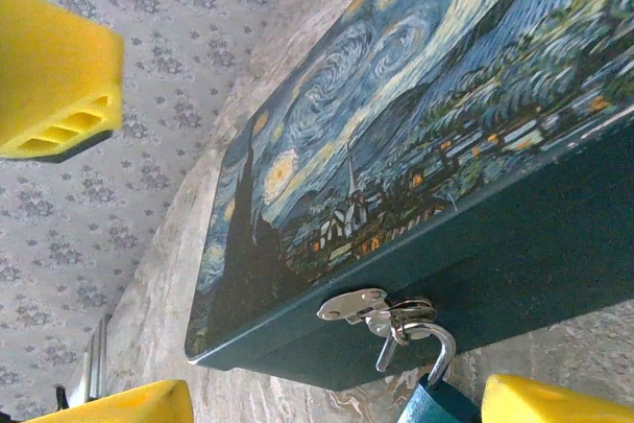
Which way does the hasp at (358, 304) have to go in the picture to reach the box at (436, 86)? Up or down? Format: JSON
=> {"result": "up"}
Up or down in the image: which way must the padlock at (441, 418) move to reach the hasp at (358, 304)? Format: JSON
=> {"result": "up"}
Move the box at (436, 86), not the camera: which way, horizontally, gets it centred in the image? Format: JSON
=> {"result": "left"}
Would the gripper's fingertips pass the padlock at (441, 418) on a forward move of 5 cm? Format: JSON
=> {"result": true}
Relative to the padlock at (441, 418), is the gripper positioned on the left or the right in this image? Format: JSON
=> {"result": "left"}
